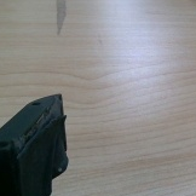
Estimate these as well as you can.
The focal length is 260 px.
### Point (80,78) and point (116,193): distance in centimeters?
Approx. 8.8 cm.

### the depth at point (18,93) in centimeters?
Approx. 17.2 cm.

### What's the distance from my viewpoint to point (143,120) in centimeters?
Approx. 15.6 cm.

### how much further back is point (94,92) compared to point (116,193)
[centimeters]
Approx. 5.3 cm.

